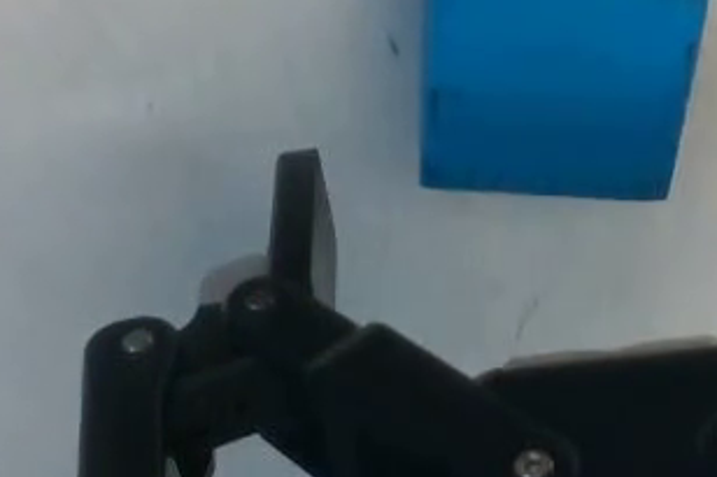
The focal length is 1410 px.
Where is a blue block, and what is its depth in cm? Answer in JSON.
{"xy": [564, 31], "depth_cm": 25.8}
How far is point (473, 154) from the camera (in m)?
0.274
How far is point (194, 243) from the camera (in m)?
0.350
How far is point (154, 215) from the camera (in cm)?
34.5
